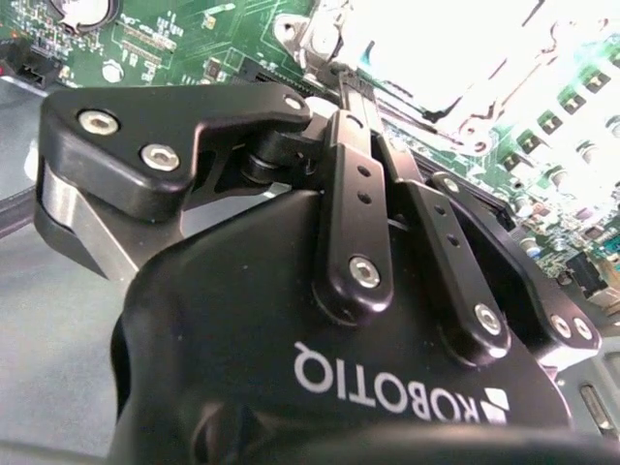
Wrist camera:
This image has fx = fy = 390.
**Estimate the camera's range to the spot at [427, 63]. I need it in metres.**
0.136 metres

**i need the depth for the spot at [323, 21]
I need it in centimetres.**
13.0 centimetres

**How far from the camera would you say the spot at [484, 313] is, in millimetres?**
71 millimetres

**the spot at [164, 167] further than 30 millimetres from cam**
yes

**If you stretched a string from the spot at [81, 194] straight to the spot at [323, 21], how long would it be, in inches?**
3.9 inches

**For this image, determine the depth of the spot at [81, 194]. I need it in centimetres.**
7.1 centimetres

